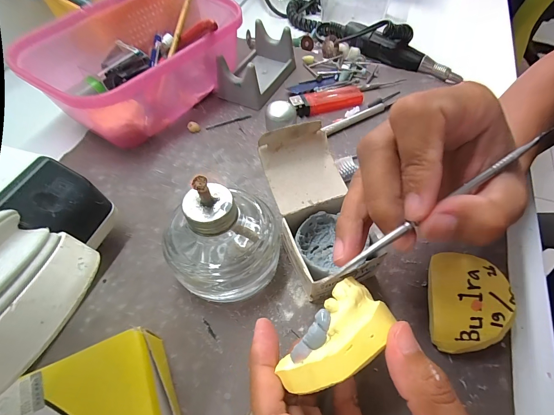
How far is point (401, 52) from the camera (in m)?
0.333
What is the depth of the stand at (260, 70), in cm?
31.4
